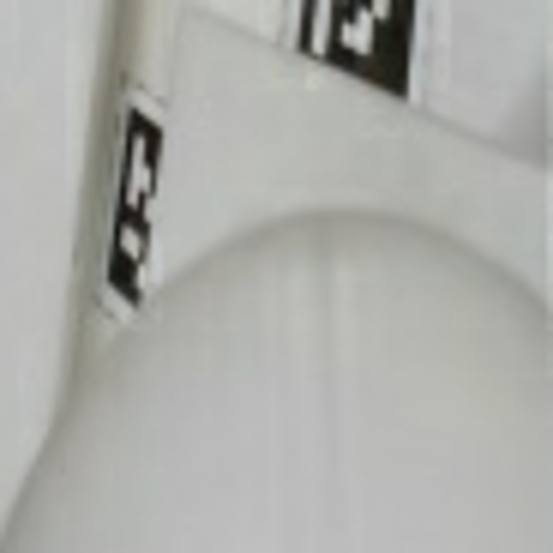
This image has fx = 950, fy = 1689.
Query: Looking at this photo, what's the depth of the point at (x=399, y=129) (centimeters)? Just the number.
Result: 12.9
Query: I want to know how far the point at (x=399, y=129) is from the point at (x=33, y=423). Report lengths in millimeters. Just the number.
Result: 78
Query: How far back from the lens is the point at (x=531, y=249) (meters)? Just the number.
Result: 0.131
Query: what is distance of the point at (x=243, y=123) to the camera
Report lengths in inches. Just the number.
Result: 5.1
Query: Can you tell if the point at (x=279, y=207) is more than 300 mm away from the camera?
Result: No
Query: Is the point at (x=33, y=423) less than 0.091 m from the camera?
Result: No
